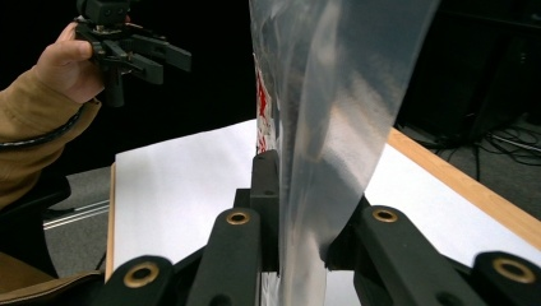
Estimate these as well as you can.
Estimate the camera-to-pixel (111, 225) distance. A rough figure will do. about 44 centimetres
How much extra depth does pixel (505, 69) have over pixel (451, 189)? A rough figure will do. about 87 centimetres
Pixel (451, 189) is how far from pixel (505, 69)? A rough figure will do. about 129 centimetres
